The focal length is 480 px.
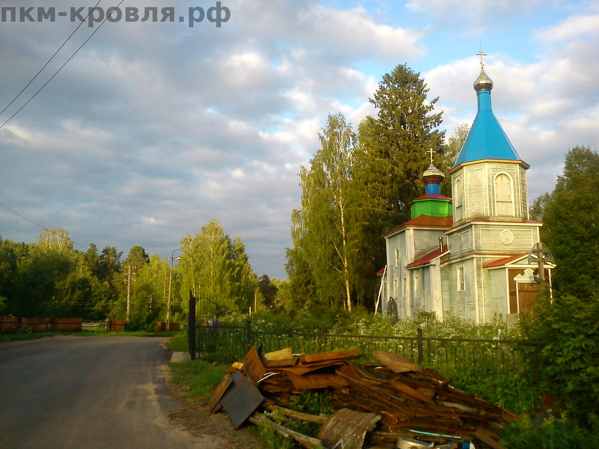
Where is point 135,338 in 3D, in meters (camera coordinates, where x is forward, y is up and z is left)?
(31.83, -7.60, 10.94)

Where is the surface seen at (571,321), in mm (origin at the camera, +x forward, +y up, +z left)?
(6223, -1261, -3542)

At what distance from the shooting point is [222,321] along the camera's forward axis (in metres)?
18.0

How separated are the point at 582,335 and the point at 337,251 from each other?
85.2ft

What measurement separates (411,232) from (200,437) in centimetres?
2144

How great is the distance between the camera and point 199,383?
33.5 feet

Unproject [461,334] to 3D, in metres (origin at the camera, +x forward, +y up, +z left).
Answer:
(12.34, -2.84, -4.19)

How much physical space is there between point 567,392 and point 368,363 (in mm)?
2728

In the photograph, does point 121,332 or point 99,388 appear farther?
point 121,332

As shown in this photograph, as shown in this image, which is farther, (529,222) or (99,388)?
(529,222)

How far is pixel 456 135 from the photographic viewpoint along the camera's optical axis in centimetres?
4462

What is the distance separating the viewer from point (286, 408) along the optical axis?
7211 millimetres

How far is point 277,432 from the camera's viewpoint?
657 cm

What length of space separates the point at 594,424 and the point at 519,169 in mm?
17128

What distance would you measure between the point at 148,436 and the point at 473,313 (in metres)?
15.8

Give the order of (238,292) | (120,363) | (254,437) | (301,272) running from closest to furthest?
1. (254,437)
2. (120,363)
3. (301,272)
4. (238,292)

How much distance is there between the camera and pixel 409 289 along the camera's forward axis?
26.4 meters

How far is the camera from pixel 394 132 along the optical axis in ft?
127

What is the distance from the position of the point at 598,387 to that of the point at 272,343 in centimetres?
846

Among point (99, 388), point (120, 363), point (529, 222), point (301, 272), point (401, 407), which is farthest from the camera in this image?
point (301, 272)

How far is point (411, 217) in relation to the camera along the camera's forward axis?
29875 mm

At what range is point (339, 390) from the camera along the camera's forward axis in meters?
6.91

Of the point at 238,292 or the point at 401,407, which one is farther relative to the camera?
the point at 238,292
